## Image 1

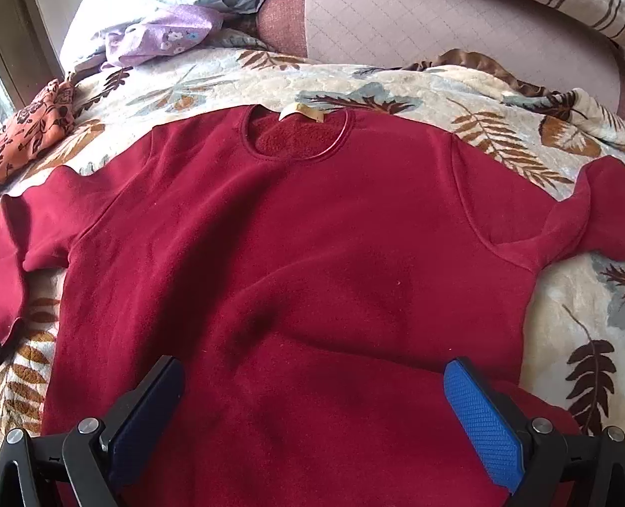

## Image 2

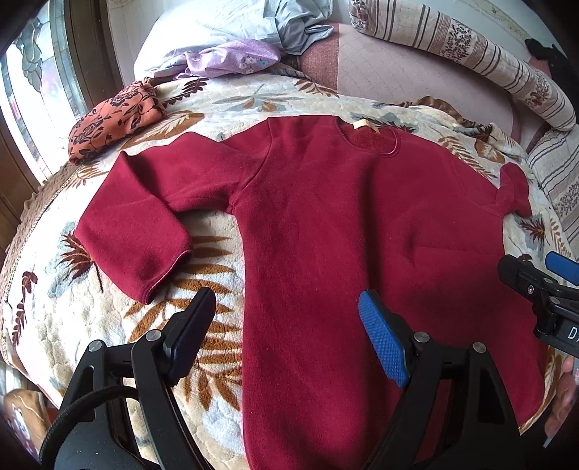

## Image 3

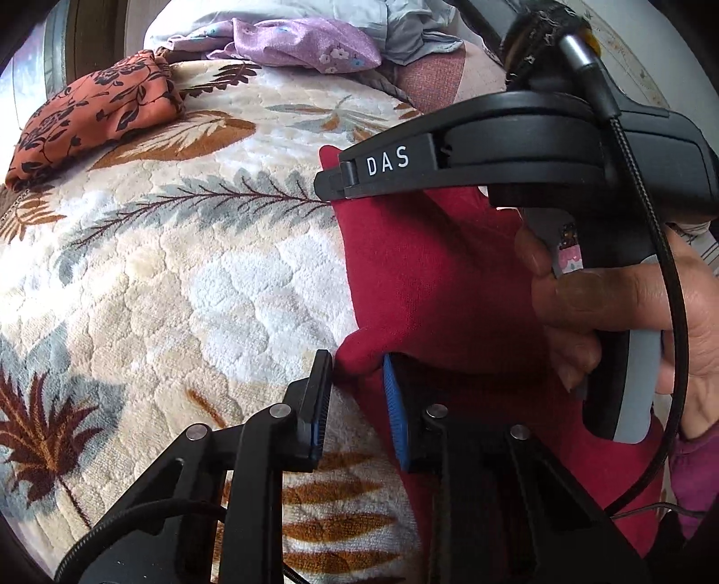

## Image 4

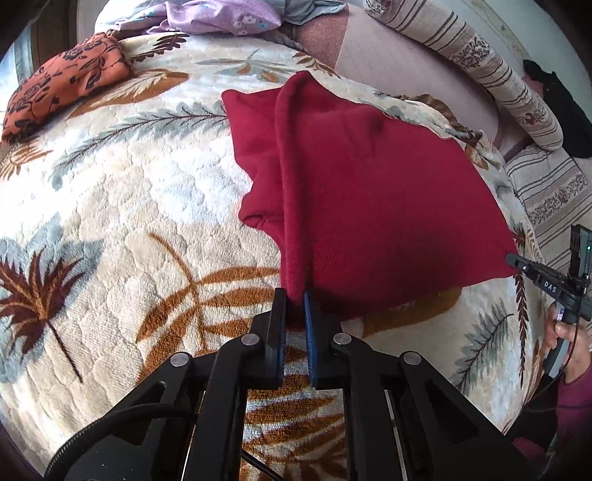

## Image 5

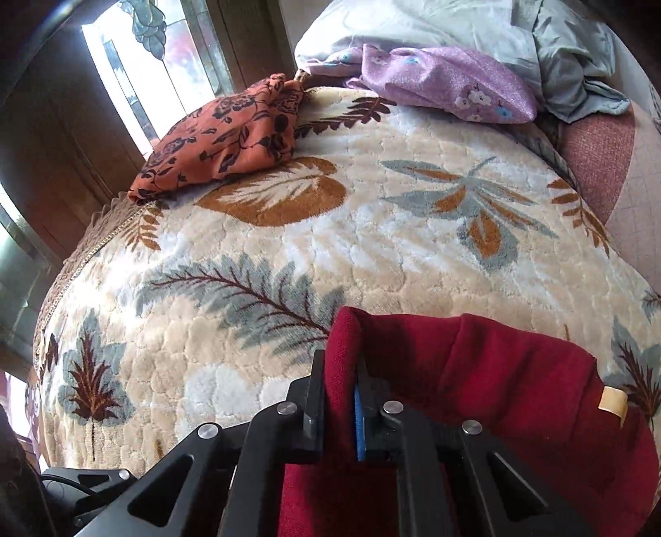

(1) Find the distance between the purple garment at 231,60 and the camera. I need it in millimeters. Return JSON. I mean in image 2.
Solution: {"answer_mm": 376}
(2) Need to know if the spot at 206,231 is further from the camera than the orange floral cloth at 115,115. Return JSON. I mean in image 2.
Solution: {"answer": false}
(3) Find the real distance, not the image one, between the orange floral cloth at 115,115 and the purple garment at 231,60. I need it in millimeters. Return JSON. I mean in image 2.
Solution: {"answer_mm": 279}
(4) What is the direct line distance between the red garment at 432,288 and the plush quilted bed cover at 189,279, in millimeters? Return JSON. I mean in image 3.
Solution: {"answer_mm": 126}
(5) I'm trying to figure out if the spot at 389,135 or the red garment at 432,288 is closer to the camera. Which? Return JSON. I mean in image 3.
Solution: {"answer": "spot at 389,135"}
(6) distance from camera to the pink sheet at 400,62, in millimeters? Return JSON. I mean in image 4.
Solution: {"answer_mm": 379}
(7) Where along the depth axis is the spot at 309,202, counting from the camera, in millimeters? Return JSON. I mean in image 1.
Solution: {"answer_mm": 238}
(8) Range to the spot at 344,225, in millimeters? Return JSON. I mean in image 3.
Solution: {"answer_mm": 152}
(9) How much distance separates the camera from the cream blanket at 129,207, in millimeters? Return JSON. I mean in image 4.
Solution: {"answer_mm": 127}
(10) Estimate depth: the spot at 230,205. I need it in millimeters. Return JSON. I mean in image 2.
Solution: {"answer_mm": 219}
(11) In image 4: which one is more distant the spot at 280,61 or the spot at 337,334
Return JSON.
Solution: {"answer": "spot at 280,61"}
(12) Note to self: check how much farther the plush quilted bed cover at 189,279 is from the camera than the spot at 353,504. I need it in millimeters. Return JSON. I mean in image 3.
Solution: {"answer_mm": 36}
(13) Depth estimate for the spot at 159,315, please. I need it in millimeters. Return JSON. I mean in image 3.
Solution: {"answer_mm": 116}
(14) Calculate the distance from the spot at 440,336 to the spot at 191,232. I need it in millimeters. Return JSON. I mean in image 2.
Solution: {"answer_mm": 250}
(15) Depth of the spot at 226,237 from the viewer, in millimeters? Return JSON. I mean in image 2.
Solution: {"answer_mm": 206}
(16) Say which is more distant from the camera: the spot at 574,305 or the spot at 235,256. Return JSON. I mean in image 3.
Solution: {"answer": "spot at 235,256"}
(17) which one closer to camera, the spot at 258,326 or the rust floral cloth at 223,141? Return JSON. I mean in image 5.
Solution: {"answer": "spot at 258,326"}
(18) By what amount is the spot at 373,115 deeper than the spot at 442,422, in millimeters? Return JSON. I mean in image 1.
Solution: {"answer_mm": 178}
